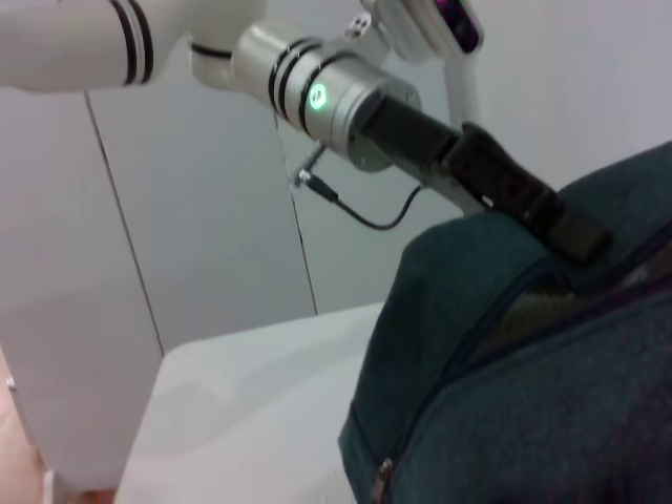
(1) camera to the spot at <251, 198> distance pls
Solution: I'd say 51.7 inches.
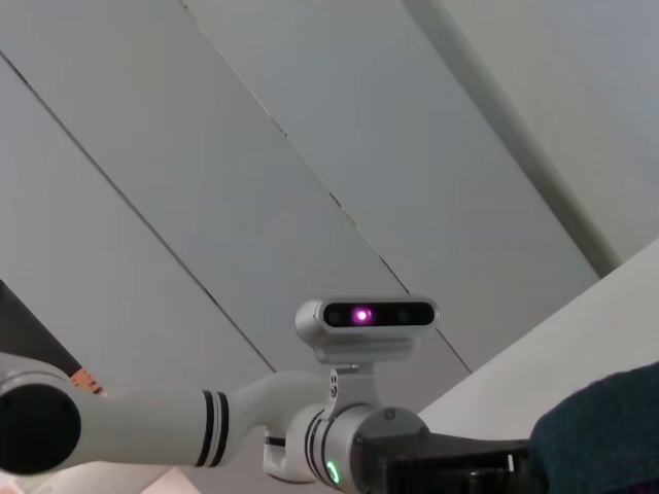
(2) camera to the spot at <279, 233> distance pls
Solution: I'd say 52.5 inches.
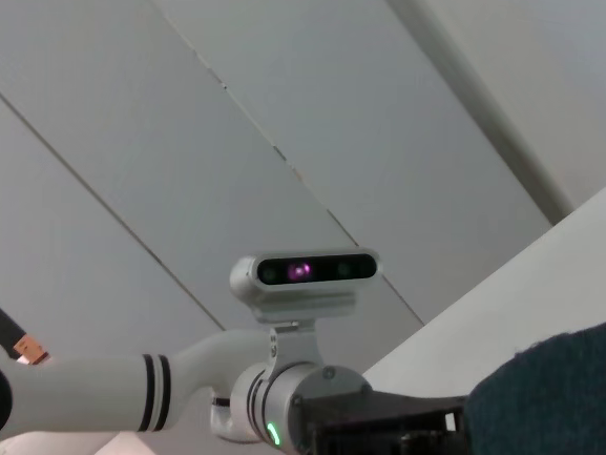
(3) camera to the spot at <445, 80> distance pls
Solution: I'd say 49.2 inches.
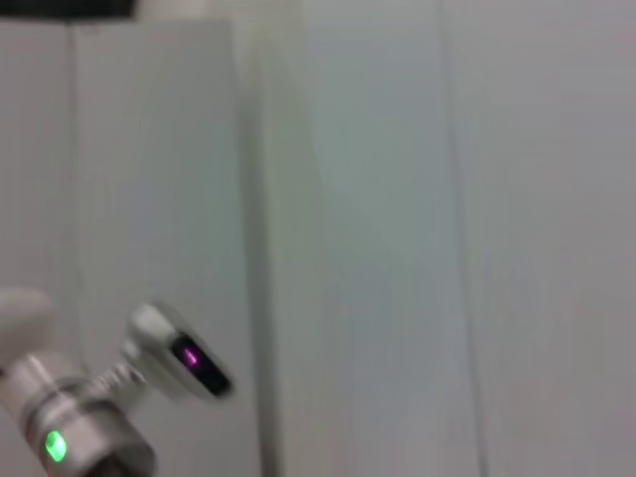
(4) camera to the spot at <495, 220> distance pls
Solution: I'd say 22.5 inches.
